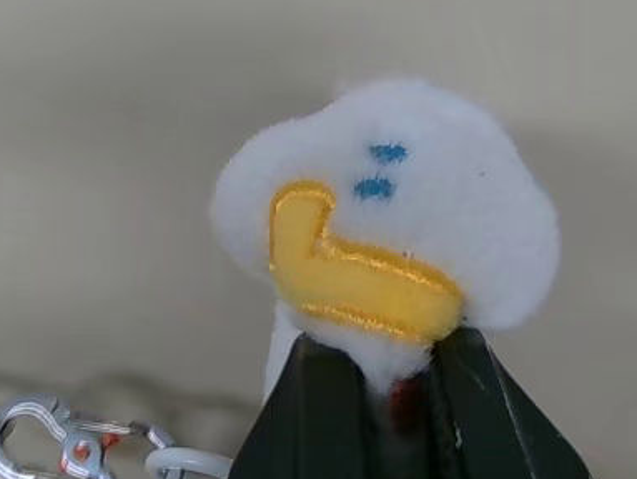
Depth to the small white plush charm near 388,215, please. Use meters. Don't guess: give not visible if it isn't shown.
0.082
Estimate depth: pixel 360,157. Use meters.
0.086
What's the range from the camera to pixel 198,421 (meters)?
0.121
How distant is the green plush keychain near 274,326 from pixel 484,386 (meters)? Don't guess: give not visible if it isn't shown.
not visible
